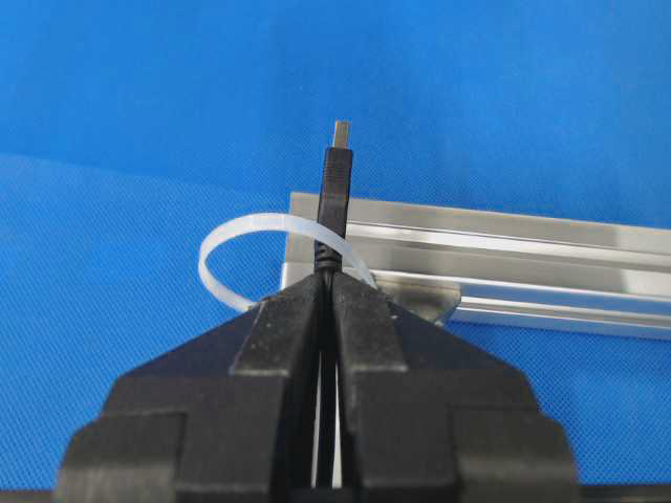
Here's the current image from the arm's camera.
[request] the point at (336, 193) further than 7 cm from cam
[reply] Yes
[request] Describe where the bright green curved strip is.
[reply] The curved strip is whitish and translucent, not green, and it loops out to the left of the slim dark object at the gripper.
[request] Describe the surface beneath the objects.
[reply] It is a blue surface with a fine, fabric-like texture.
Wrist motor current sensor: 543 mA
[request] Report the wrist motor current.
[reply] 543 mA
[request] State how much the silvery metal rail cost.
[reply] Can't tell from the photo.
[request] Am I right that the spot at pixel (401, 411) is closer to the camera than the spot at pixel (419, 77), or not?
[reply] Yes
